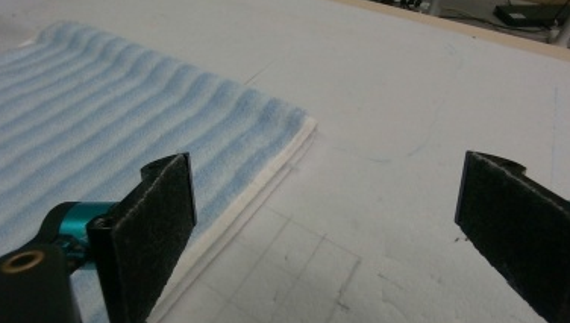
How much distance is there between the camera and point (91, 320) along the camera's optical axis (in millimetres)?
126

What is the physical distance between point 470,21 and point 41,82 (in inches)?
81.29

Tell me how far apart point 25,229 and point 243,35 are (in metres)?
0.222

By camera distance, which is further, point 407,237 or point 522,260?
point 407,237

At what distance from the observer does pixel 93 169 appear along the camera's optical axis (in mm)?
191

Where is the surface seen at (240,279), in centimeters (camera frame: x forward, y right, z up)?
(14.7, -2.0, -5.2)

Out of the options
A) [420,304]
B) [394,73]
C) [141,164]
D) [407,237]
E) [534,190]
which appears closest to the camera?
[534,190]

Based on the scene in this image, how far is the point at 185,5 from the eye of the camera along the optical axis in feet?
1.141

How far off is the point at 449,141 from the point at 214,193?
148mm

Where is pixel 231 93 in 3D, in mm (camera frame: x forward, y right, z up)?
(237, -39, 49)

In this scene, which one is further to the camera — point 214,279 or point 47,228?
point 214,279

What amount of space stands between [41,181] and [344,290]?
0.568ft

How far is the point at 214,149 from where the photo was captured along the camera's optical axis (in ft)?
0.661

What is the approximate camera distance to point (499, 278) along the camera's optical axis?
0.480 ft

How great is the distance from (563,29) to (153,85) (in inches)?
74.67

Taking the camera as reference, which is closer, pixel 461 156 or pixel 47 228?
pixel 47 228

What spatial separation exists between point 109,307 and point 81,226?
18mm

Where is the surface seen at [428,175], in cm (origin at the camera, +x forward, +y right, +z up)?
(18.8, 8.2, -0.8)

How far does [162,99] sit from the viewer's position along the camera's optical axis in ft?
0.775

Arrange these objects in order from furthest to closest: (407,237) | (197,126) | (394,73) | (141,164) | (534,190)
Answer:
(394,73) → (197,126) → (141,164) → (407,237) → (534,190)

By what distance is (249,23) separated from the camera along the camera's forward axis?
31.9cm

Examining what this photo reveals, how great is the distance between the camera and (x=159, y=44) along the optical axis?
289 mm

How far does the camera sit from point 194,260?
0.153 meters
